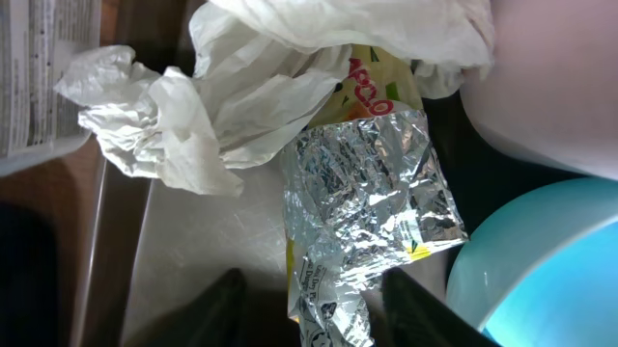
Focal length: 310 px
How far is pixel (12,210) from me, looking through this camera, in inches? Approx. 5.5 in.
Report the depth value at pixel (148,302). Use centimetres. Approx. 15.1 cm.
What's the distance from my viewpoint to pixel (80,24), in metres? Approx. 0.102 m.
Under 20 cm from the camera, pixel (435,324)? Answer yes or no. Yes.
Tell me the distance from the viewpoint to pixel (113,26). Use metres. Approx. 0.114 m.
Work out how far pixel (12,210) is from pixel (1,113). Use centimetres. Approx. 8.3 cm.
